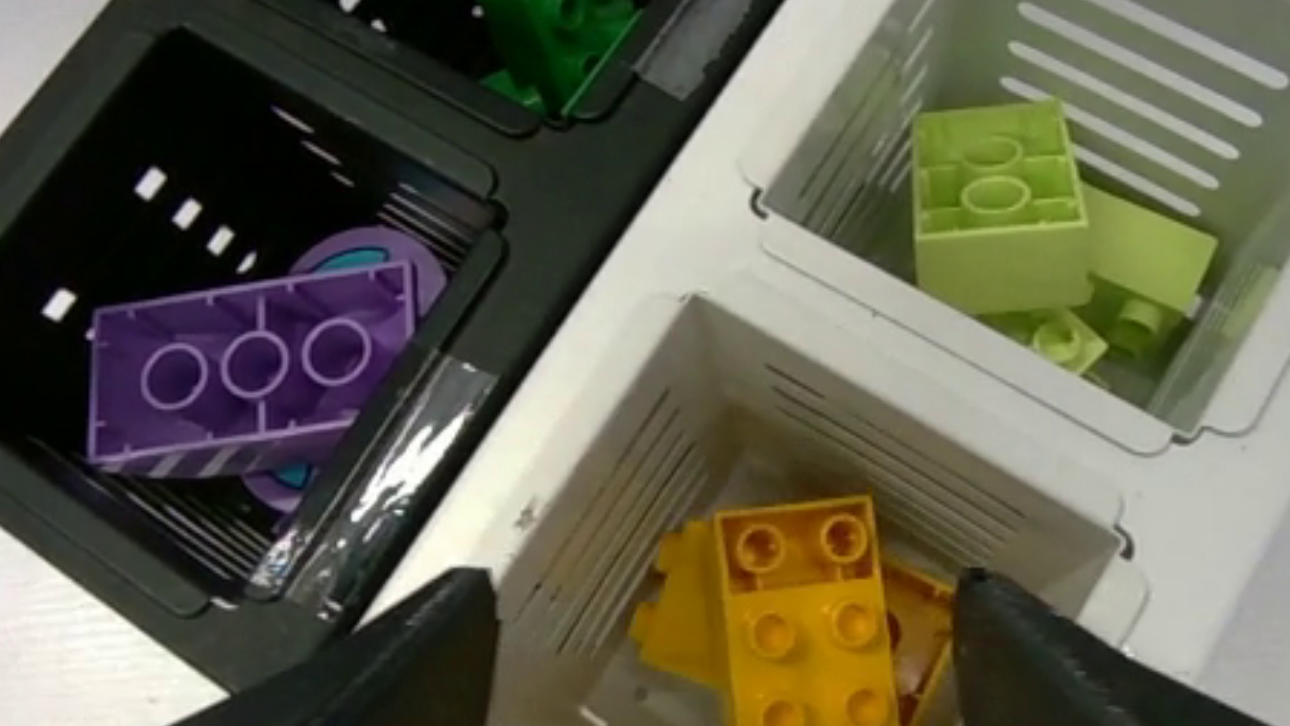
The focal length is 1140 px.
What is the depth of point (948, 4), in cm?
21.1
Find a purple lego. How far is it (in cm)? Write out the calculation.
Position in the image: (240, 381)
Opposite edges: (239, 288), (269, 467)
Apparent size = √((269 − 239)² + (467 − 288)²) = 181 px
True size ≈ 3.4 cm
Distance = focal length × true size / apparent size = 1140 × 3.4 / 181 = 21.4 cm
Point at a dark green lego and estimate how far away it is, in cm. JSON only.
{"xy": [560, 7], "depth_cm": 26.4}
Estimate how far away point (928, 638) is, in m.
0.24
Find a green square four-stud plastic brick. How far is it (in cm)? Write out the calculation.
Position in the image: (1000, 211)
Opposite edges: (916, 218), (1079, 202)
Apparent size = √((1079 − 916)² + (218 − 202)²) = 164 px
True size ≈ 3.1 cm
Distance = focal length × true size / apparent size = 1140 × 3.1 / 164 = 21.5 cm
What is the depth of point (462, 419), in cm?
17.5
